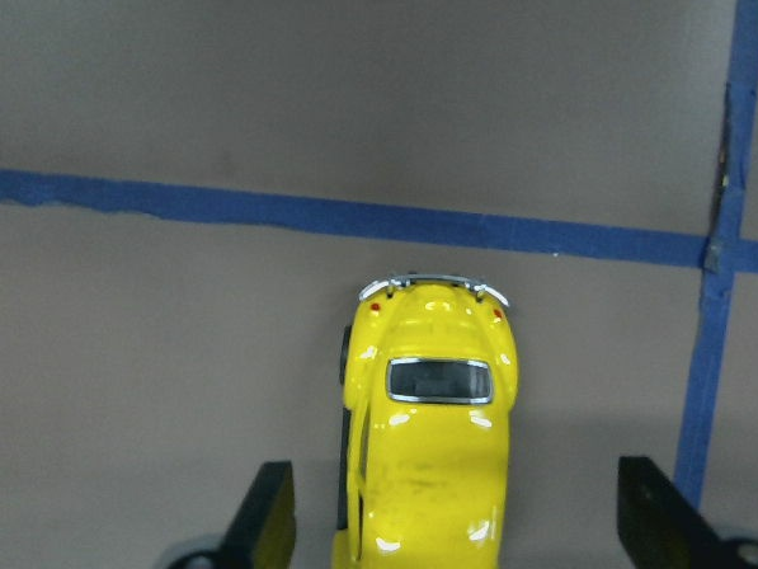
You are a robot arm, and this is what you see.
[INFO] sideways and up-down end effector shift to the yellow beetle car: Left 0.3 inches / up 1.3 inches.
